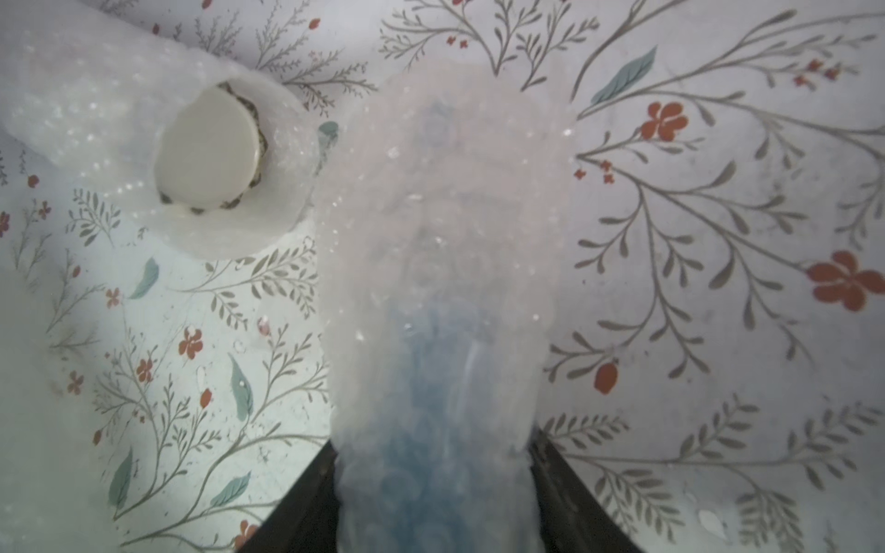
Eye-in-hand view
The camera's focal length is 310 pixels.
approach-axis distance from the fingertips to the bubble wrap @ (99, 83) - 6 centimeters
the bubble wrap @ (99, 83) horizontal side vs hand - Left
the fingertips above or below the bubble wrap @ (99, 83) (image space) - Below
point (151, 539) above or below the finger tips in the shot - Below
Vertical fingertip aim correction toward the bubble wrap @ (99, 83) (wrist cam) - Up
